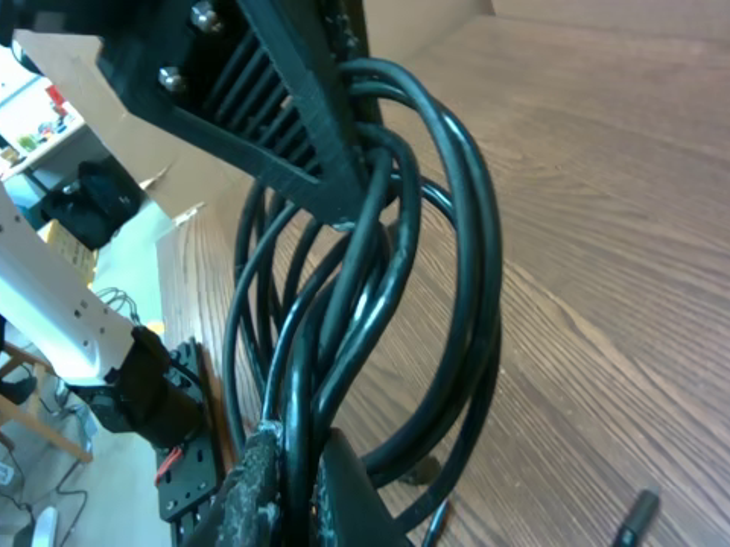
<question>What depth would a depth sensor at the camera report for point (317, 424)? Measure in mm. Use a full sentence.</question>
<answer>The distance from the camera to point (317, 424) is 94mm.</answer>
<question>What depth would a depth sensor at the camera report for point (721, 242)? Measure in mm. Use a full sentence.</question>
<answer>The distance from the camera to point (721, 242) is 450mm.</answer>
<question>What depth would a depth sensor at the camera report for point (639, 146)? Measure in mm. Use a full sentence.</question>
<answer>The distance from the camera to point (639, 146) is 574mm.</answer>
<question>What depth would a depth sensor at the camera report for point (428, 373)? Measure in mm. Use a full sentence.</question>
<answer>The distance from the camera to point (428, 373) is 483mm.</answer>
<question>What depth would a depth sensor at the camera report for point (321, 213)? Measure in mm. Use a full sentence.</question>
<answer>The distance from the camera to point (321, 213) is 135mm.</answer>
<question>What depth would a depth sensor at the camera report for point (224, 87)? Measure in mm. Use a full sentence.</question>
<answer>The distance from the camera to point (224, 87) is 134mm.</answer>
